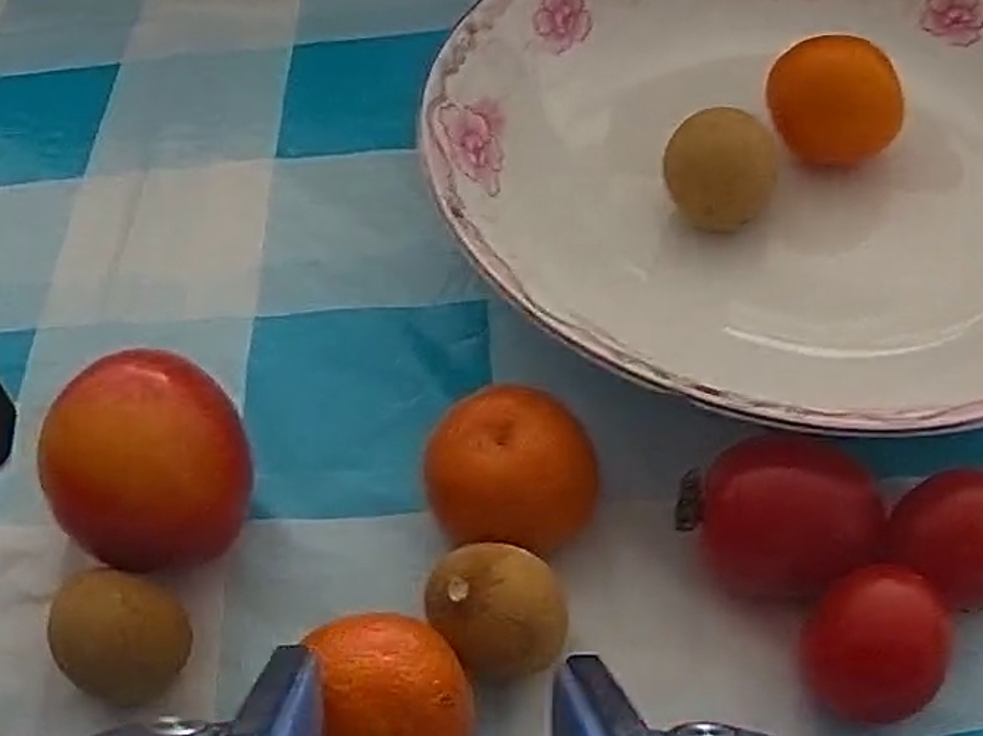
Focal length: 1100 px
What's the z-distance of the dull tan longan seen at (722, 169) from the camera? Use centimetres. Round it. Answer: 23cm
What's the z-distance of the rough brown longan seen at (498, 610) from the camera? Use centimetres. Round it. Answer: 18cm
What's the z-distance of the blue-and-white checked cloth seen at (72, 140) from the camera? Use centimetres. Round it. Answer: 29cm
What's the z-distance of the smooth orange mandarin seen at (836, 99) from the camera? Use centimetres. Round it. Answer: 23cm
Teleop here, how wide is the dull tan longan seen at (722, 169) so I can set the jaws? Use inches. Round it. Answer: 1in
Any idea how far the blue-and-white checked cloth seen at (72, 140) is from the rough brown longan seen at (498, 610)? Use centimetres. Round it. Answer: 19cm
